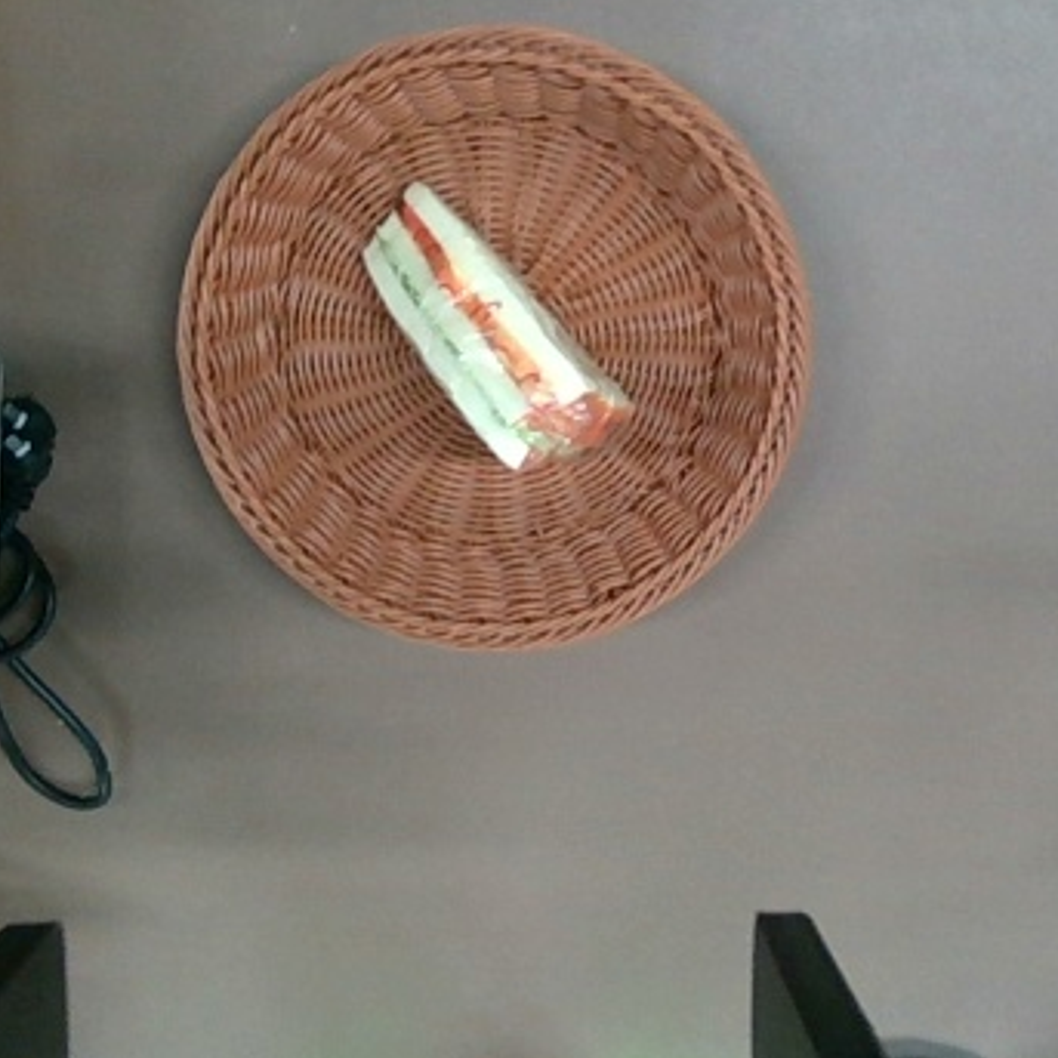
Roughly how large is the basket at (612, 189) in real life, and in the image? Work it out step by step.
True size ≈ 29.3 cm
Edge pixels: (180, 339), (806, 339)
Size in pixels = 806 − 180 = 626 px
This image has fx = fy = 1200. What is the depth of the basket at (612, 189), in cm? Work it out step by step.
Distance from the camera = focal length × true size / size in pixels = 1200 × 29.3 / 626 = 56.2 cm
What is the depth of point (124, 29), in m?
0.568
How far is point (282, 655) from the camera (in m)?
0.648
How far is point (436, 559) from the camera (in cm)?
61.2
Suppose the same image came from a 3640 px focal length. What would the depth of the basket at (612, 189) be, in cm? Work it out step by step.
Distance from the camera = focal length × true size / size in pixels = 3640 × 29.3 / 626 = 170.4 cm
